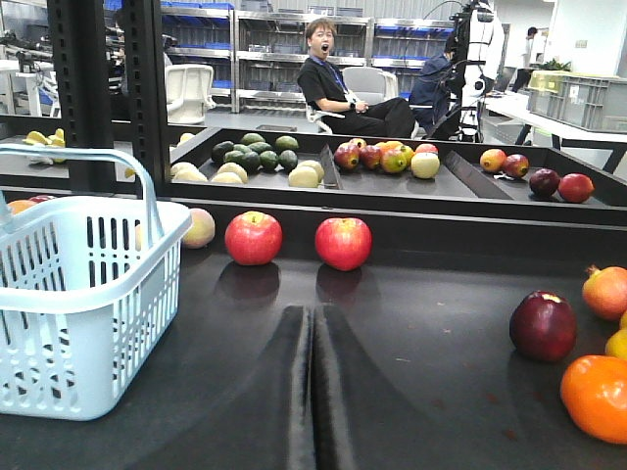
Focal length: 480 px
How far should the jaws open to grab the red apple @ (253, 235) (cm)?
9.7 centimetres
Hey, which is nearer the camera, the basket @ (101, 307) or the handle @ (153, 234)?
The basket
